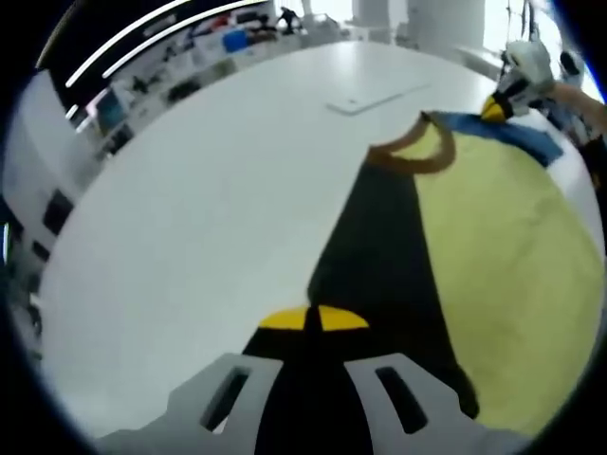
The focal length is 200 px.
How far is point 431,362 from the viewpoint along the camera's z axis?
0.08 metres

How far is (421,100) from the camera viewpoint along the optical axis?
0.26 m

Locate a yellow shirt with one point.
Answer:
(503, 246)

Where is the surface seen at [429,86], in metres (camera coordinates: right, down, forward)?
(0.246, -0.282, 0.295)

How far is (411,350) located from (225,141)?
1.018 feet

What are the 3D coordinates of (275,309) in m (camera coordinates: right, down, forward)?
(-0.024, 0.059, 0.127)

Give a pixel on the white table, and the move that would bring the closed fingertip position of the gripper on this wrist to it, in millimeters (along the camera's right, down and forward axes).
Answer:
(209,190), offset (-111, -86, 79)

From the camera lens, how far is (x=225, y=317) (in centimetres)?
12.7

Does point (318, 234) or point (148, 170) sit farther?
point (148, 170)

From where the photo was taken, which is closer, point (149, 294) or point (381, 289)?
point (381, 289)

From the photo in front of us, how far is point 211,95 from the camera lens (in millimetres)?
427

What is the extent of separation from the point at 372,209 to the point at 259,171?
122 mm

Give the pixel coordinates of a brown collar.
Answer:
(413,156)

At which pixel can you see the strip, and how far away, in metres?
(377, 102), 0.258 metres

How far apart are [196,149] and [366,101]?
27.1 centimetres

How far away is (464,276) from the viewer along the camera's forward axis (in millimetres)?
112

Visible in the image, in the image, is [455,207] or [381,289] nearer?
[381,289]

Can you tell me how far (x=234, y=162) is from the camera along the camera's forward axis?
0.22m

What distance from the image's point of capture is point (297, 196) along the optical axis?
0.18 m

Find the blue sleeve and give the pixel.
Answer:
(507, 135)

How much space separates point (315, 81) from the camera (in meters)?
0.34

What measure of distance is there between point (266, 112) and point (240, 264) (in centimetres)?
25.0
